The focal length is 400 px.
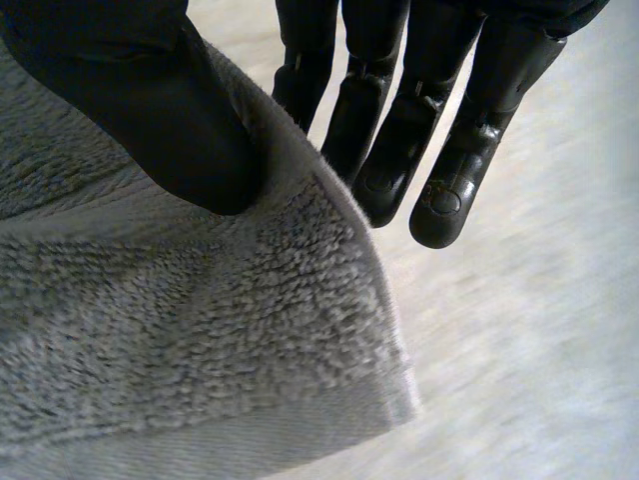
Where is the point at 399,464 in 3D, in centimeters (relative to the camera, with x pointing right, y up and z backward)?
(12.4, -33.7, -57.8)

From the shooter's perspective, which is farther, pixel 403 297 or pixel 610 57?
pixel 610 57

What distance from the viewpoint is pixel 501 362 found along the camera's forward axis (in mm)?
678

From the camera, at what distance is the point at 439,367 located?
2.062 feet

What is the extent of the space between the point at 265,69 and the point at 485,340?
0.57 m

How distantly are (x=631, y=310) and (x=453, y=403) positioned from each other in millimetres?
507

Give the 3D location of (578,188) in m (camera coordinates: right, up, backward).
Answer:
(0.552, 0.101, -0.819)

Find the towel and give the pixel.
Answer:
(201, 350)

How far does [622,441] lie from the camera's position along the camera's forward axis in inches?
30.10

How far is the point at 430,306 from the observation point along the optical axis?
0.64 metres

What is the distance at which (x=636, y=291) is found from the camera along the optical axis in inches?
33.31

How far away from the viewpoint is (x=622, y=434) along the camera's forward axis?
76.7 centimetres

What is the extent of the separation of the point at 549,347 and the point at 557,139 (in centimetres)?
42.5

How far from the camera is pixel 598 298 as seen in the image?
0.80 meters

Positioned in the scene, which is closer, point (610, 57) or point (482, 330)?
point (482, 330)

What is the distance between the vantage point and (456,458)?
0.62m

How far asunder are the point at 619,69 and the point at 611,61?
0.03 metres

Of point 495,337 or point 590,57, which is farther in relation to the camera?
point 590,57
